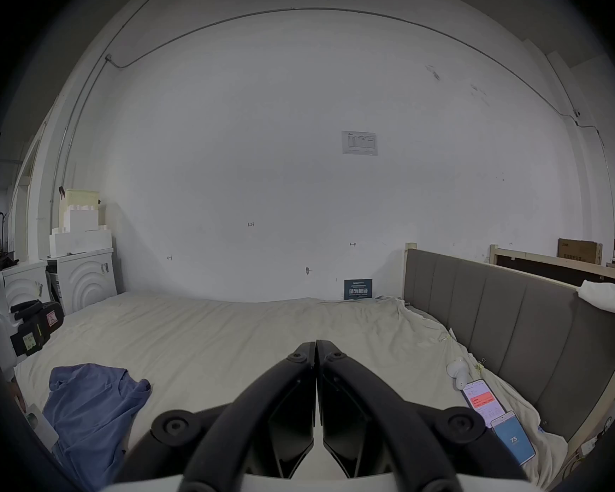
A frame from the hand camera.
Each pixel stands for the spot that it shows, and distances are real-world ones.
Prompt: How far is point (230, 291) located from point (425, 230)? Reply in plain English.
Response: Close to 131.5 cm.

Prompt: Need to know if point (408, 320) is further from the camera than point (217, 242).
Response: No

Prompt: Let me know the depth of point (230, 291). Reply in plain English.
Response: Its depth is about 120.9 cm.

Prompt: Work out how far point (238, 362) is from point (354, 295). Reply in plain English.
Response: Roughly 82.5 cm.

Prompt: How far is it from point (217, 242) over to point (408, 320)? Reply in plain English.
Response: My estimate is 114.9 cm.

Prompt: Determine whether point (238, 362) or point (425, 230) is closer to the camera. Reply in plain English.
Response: Should be point (238, 362).

